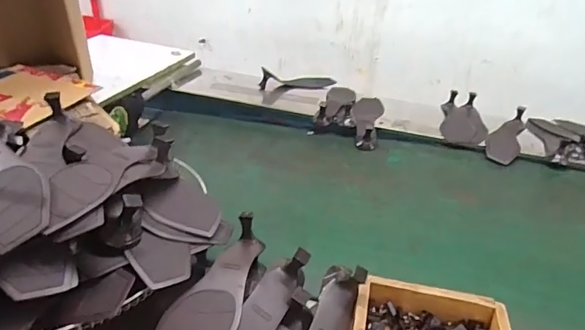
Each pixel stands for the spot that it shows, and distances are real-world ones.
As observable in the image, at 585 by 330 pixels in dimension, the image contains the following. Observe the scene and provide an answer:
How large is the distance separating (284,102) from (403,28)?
2.925 ft

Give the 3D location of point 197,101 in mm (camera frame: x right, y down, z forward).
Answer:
(-272, -184, 1227)

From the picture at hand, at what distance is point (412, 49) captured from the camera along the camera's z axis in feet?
6.23

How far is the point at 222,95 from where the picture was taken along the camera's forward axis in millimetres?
1240

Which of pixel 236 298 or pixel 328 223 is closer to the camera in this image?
pixel 236 298

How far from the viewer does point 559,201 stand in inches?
34.05

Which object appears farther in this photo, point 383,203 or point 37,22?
point 37,22

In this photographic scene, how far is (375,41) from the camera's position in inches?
74.94

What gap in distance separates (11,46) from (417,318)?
1209 millimetres

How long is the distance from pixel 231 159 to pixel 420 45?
125.0 centimetres

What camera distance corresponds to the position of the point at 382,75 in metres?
1.98

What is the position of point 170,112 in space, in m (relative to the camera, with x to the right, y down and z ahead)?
(-0.336, -0.145, 1.178)

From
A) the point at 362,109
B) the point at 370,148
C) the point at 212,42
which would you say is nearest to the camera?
the point at 370,148

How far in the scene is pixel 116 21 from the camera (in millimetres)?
2247

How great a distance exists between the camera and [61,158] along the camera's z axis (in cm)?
56.9

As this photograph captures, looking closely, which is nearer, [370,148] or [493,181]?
[493,181]

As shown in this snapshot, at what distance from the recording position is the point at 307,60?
79.55 inches

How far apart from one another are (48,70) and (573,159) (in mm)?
1221

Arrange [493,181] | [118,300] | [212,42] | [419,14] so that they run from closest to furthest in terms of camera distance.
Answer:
[118,300], [493,181], [419,14], [212,42]

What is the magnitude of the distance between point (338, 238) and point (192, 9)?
1.74m

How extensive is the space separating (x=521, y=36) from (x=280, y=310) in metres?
1.69

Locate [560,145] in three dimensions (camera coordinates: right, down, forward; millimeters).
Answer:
(613, -44, 974)

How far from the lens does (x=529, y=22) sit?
1.70 meters
